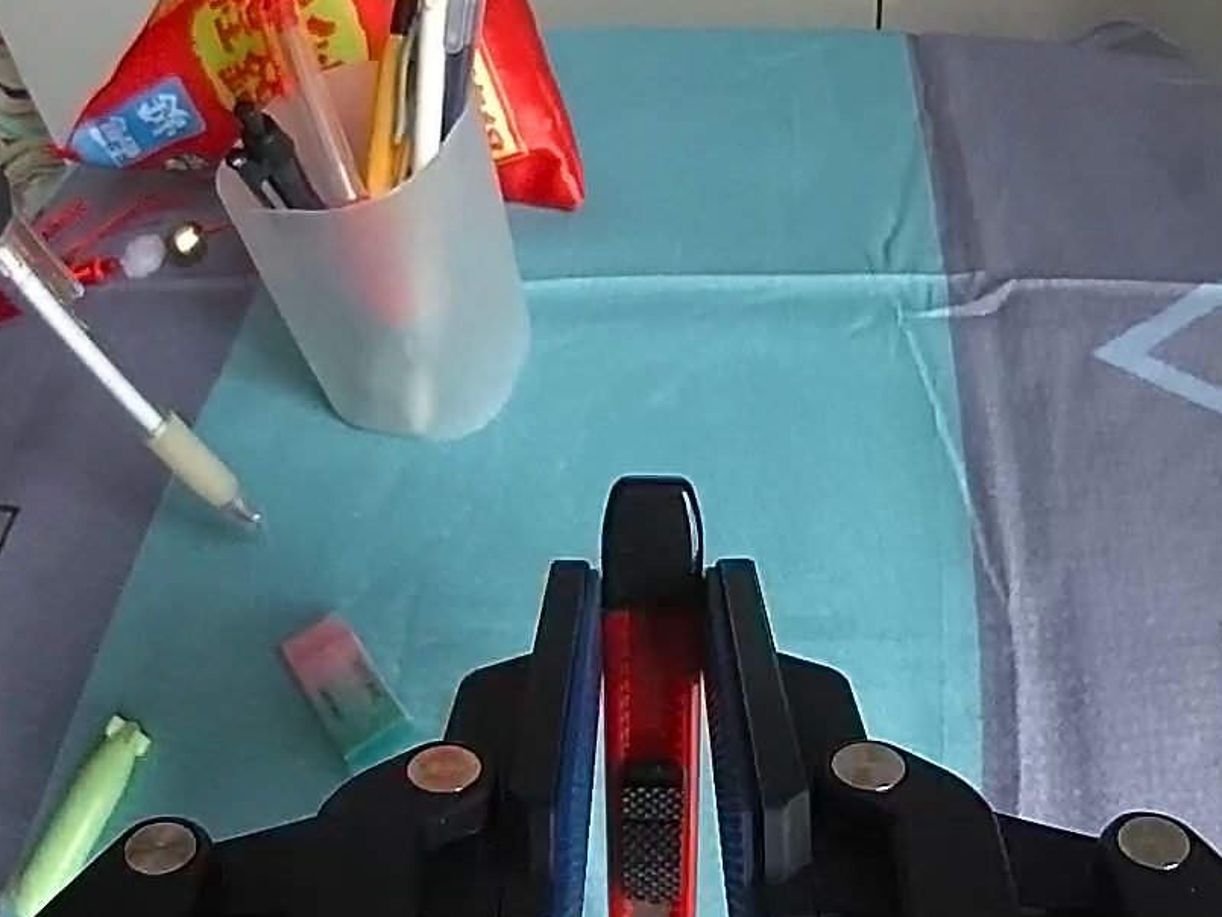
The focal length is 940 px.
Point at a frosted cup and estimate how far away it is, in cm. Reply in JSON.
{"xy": [399, 290], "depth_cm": 23.8}
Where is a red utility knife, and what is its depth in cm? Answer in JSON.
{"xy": [653, 647], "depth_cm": 10.9}
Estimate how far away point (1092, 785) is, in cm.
18.9
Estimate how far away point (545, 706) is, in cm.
8.6
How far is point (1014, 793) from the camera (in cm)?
19.1
